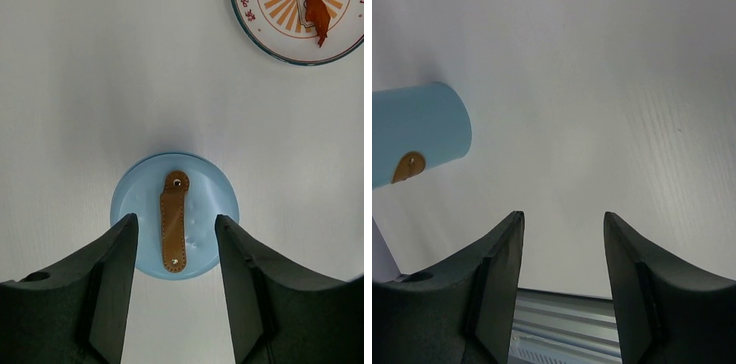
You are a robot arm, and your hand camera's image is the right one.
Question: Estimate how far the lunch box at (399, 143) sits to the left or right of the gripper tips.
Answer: 6.7 in to the left.

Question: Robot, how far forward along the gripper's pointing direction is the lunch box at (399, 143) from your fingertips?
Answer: 5.9 in.

